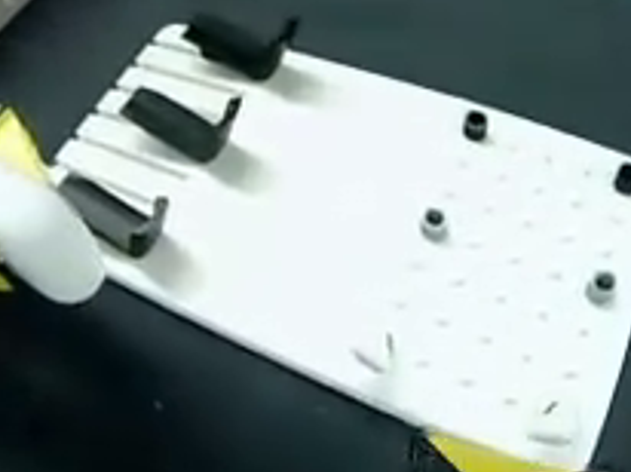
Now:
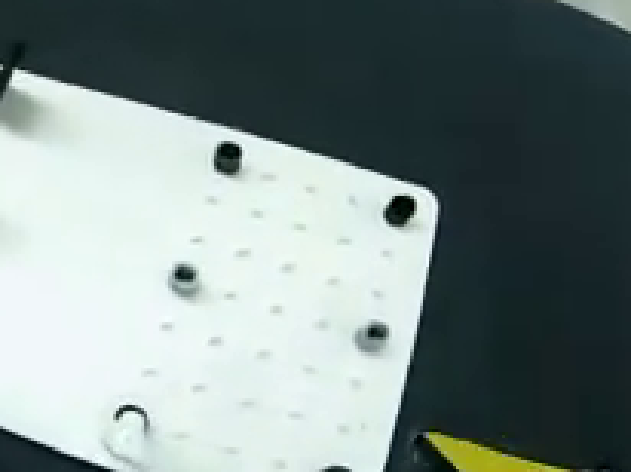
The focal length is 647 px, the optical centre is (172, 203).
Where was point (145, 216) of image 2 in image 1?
[399, 170]
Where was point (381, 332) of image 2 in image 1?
[608, 286]
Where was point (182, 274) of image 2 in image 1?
[432, 218]
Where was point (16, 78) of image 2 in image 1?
[288, 55]
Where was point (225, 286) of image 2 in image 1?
[469, 237]
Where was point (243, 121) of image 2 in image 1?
[489, 98]
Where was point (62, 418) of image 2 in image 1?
[316, 339]
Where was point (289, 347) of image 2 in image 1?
[525, 294]
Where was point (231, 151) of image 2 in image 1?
[478, 119]
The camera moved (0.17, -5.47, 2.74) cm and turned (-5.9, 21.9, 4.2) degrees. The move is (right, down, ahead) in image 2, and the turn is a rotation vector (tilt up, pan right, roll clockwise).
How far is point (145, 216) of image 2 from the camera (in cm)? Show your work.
In image 1: (399, 170)
Lens distortion: too large to triangulate
Estimated depth ~ 27.6 cm
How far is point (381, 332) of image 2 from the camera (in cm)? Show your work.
In image 1: (608, 286)
Lens distortion: too large to triangulate
Estimated depth ~ 24.5 cm
